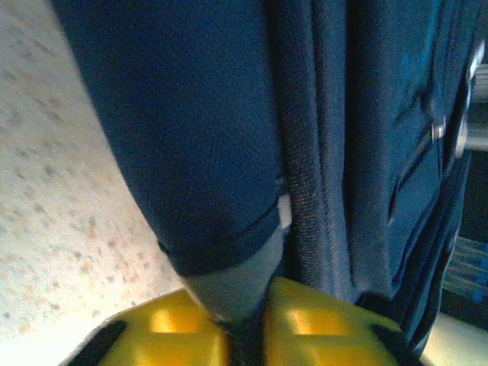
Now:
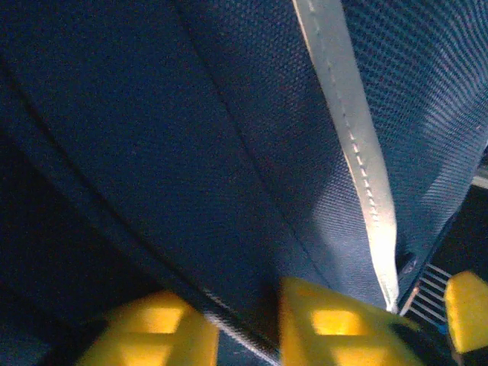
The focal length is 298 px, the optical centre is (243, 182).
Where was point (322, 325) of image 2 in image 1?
on the gripper
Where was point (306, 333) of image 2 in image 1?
on the gripper
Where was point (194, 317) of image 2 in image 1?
on the gripper
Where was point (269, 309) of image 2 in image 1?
on the gripper
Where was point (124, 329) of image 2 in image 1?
on the gripper
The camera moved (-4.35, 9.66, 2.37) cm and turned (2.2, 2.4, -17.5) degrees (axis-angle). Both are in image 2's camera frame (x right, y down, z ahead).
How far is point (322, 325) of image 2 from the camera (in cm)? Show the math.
Same point in image 1: it moves with the camera, so can't triangulate
Depth ≈ 7.2 cm
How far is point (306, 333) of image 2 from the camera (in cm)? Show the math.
Same point in image 1: it moves with the camera, so can't triangulate
Depth ≈ 6.0 cm
